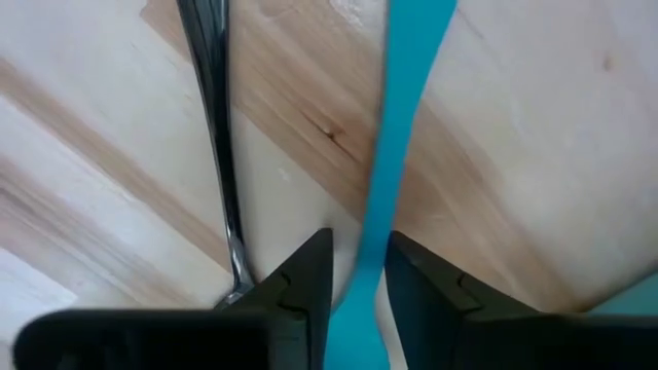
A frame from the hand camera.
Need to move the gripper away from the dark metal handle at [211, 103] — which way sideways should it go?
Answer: right
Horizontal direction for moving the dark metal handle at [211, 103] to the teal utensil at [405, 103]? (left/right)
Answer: right
